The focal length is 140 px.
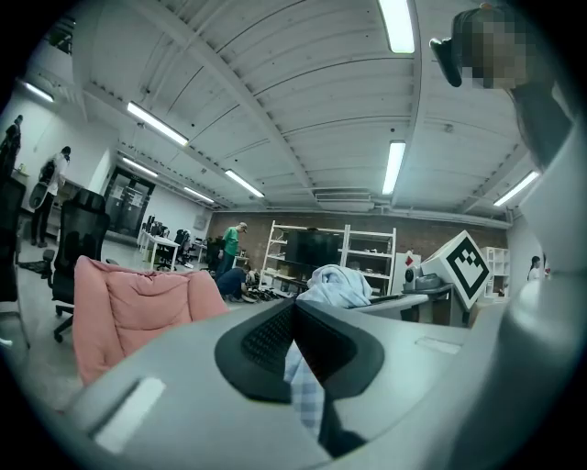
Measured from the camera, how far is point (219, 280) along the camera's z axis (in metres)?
2.363

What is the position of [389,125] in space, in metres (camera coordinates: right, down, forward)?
(1.323, -1.495, 1.383)

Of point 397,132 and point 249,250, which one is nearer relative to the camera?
point 397,132

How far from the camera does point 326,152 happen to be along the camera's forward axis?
2.260 m

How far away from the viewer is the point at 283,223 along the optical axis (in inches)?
177.12

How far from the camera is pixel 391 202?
9.624ft

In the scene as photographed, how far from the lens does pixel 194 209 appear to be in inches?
184.72

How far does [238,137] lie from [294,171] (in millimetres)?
1284

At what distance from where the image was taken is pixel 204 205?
16.160ft

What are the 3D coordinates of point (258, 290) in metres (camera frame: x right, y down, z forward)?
(-0.836, 1.358, 3.105)

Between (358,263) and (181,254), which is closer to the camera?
(358,263)

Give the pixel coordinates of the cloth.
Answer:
(302, 385)

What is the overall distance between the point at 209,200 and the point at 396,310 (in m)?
5.743

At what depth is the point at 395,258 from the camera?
2.480m

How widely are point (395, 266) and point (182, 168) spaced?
6.082 m

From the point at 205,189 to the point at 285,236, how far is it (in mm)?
3443

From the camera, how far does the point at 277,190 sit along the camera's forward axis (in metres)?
3.853
